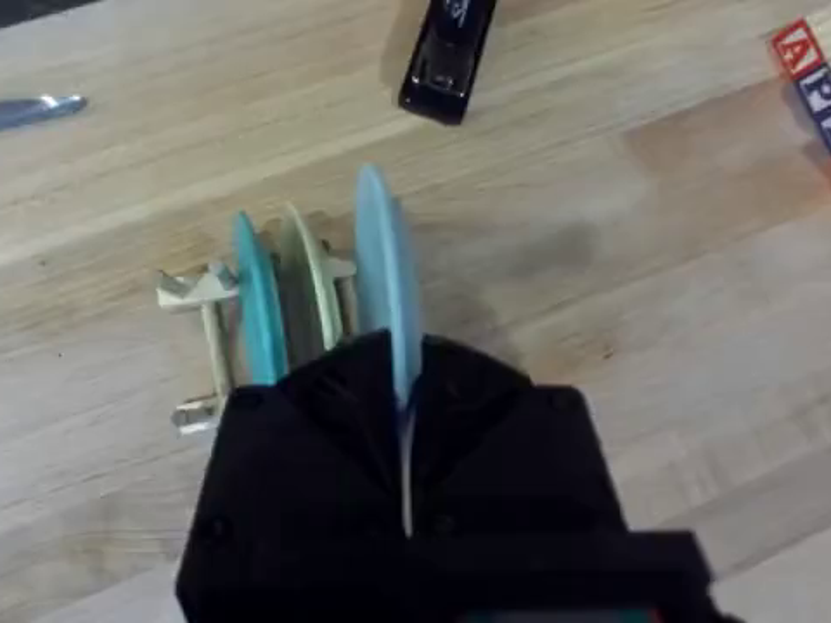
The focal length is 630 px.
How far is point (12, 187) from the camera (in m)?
0.352
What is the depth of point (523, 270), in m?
0.382
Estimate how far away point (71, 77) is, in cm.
36.3
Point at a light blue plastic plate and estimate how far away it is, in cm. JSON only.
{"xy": [262, 317], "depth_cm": 23.8}
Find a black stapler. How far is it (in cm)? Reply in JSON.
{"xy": [435, 94], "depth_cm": 37.4}
